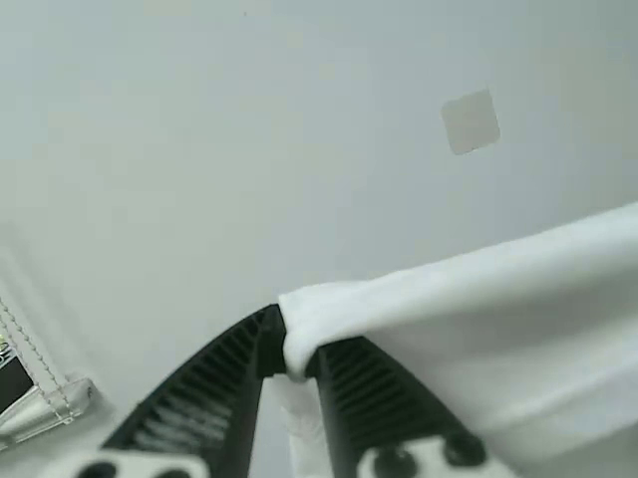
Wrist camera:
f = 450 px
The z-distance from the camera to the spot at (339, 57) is 52.3 cm.
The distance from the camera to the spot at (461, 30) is 53.8 cm.
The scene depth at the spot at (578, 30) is 55.6 cm.
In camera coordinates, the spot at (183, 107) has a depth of 50.5 cm.
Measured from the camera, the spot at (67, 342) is 52.3 cm away.
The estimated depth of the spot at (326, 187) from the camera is 53.9 cm.
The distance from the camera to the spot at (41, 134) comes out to 48.8 cm.
